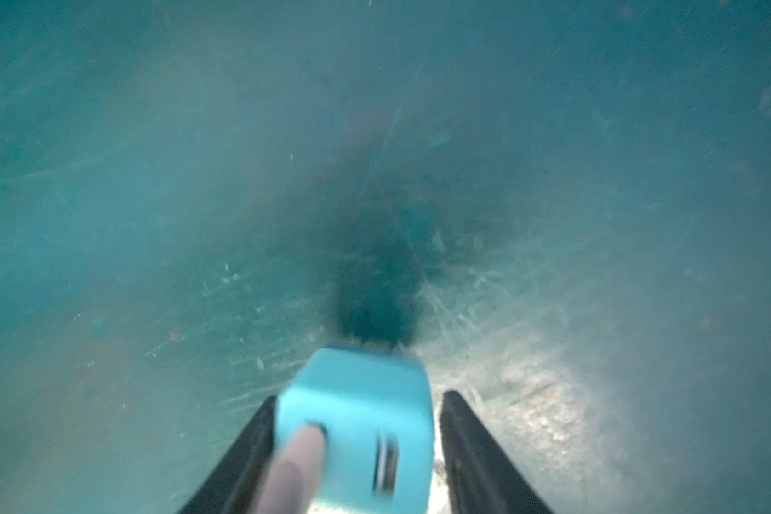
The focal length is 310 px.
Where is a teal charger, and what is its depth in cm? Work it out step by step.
Location: (362, 393)
Edge pixels: (275, 418), (433, 442)
Apparent size = √((433 − 275)² + (442 − 418)²) = 160 px
True size ≈ 4.2 cm
Depth = focal length × true size ÷ apparent size = 310 × 4.2 ÷ 160 = 8.1 cm
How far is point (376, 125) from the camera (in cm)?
12.4
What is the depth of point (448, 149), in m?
0.121
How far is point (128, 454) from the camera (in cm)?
15.9
